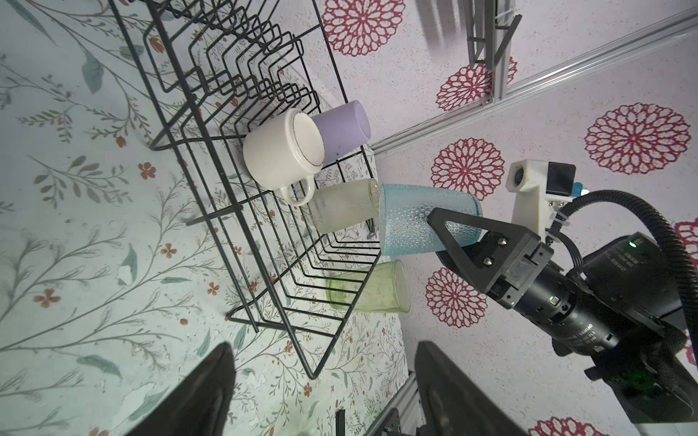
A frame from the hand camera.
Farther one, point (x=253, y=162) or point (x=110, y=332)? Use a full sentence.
Of point (x=253, y=162) and point (x=110, y=332), the one farther from the camera is point (x=253, y=162).

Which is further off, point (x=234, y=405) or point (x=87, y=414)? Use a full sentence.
Comparing point (x=87, y=414) and point (x=234, y=405), the more distant object is point (x=234, y=405).

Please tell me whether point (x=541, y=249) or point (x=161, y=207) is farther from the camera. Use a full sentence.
Ranking point (x=541, y=249) and point (x=161, y=207) by depth, the farther comes out as point (x=161, y=207).

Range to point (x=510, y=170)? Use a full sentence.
Seen from the camera, point (x=510, y=170) lies at a depth of 281mm.

